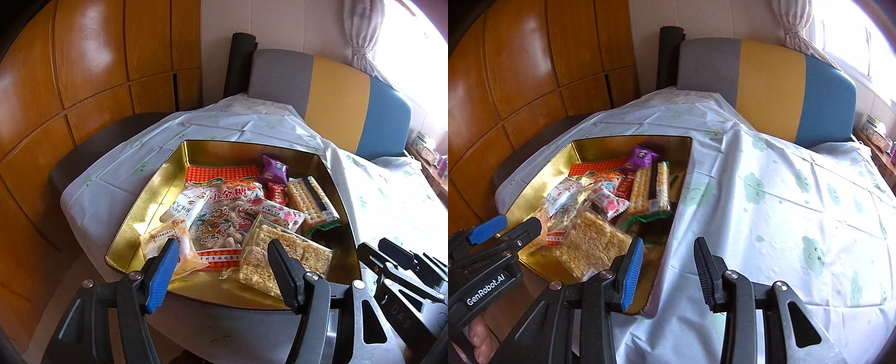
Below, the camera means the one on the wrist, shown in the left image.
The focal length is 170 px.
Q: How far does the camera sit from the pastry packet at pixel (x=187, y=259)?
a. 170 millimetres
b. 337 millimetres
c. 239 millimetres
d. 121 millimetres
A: a.
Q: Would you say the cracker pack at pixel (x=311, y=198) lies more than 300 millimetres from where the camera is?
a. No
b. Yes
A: a.
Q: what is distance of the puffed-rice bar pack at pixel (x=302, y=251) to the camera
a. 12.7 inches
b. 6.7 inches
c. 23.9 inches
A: b.
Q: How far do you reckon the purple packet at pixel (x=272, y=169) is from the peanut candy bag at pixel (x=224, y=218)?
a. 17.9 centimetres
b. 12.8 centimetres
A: b.
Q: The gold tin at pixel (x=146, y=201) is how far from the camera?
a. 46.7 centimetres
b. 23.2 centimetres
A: b.
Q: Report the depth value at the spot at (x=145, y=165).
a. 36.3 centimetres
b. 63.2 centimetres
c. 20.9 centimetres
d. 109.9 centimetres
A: a.
